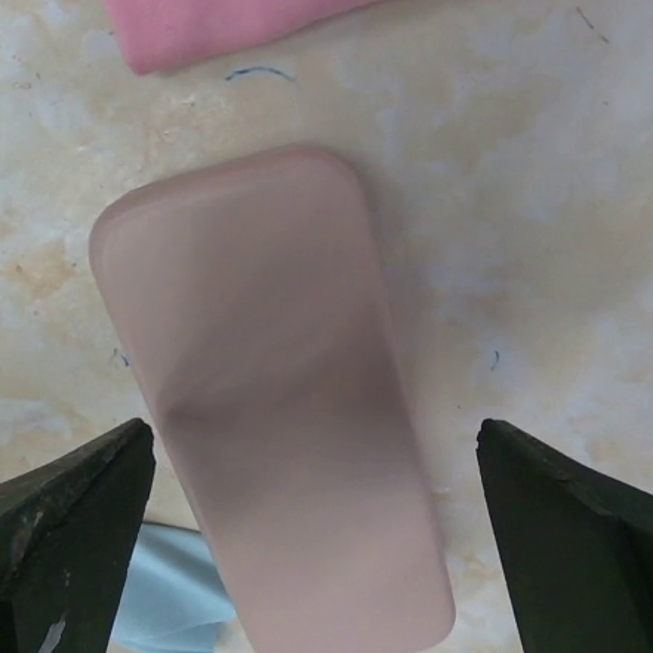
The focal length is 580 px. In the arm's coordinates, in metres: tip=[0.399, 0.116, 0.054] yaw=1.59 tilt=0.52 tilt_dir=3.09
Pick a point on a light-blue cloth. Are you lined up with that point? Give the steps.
Light-blue cloth: pixel (176, 607)
Spot straight below the gripper: (317, 416)
Error right in the image ≈ -0.051 m
Error up in the image ≈ -0.091 m
Image right, in the arm's axes = (cos(yaw), sin(yaw)) = (cos(1.59), sin(1.59)) = (-0.019, 1.000)
Image up, in the arm's axes = (-sin(yaw), cos(yaw)) = (-1.000, -0.019)
Move = error right × image right + error up × image up = -0.051 × (-0.019, 1.000) + (-0.091) × (-1.000, -0.019) = (0.092, -0.049) m
Target = tip + move = (0.399, 0.116) + (0.092, -0.049) = (0.491, 0.067) m
Length of the move = √(0.092² + (-0.049)²) = 0.104 m
Lined up (within 0.02 m)? 0.104 ≥ 0.02, so no
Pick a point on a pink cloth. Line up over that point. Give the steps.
Pink cloth: pixel (163, 30)
Spot straight below the gripper: (317, 416)
Error right in the image ≈ -0.035 m
Error up in the image ≈ 0.095 m
Image right, in the arm's axes = (cos(yaw), sin(yaw)) = (cos(1.59), sin(1.59)) = (-0.019, 1.000)
Image up, in the arm's axes = (-sin(yaw), cos(yaw)) = (-1.000, -0.019)
Move = error right × image right + error up × image up = -0.035 × (-0.019, 1.000) + 0.095 × (-1.000, -0.019) = (-0.094, -0.037) m
Target = tip + move = (0.399, 0.116) + (-0.094, -0.037) = (0.305, 0.079) m
Length of the move = √((-0.094)² + (-0.037)²) = 0.101 m
Lined up before moving (within 0.02 m)? 0.101 ≥ 0.02, so no
